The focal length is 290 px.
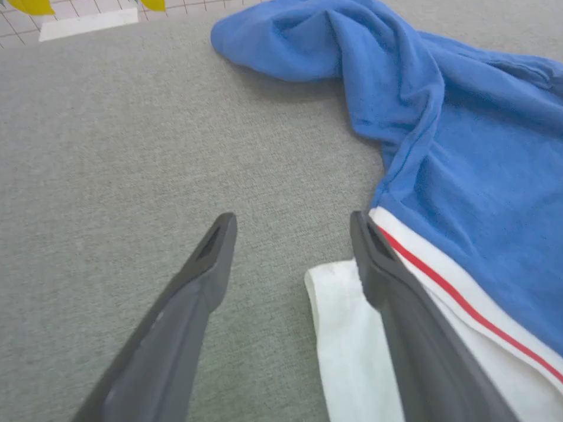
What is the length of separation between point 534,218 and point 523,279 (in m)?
0.04

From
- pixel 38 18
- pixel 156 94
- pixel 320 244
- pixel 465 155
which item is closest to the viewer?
pixel 320 244

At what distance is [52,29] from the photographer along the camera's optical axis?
60.9 centimetres

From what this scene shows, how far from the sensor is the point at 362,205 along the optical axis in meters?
0.17

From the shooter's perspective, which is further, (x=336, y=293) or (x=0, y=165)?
(x=0, y=165)

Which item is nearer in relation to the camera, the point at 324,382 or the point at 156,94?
the point at 324,382

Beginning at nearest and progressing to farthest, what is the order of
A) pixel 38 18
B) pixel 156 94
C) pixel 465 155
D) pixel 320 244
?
pixel 320 244 < pixel 465 155 < pixel 156 94 < pixel 38 18

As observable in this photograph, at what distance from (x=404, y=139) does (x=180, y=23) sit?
240 millimetres

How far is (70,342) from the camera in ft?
0.45

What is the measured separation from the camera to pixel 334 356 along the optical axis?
13.5 cm

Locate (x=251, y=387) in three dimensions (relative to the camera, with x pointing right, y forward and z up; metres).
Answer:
(-0.014, 0.134, -0.081)

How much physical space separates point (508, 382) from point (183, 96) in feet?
0.85

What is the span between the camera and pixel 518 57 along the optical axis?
220 millimetres

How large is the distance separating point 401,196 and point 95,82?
24.0cm

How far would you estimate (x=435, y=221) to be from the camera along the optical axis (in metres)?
0.16

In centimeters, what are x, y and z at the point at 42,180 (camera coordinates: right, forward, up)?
(-14.9, 17.5, 1.9)

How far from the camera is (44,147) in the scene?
187mm

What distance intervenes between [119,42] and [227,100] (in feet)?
0.44

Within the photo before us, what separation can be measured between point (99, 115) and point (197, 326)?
0.638 feet

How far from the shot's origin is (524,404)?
0.13m

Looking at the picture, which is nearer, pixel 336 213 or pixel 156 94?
pixel 336 213

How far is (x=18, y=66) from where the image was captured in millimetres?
234

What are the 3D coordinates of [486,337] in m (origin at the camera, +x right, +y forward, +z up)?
(0.103, 0.142, -0.063)
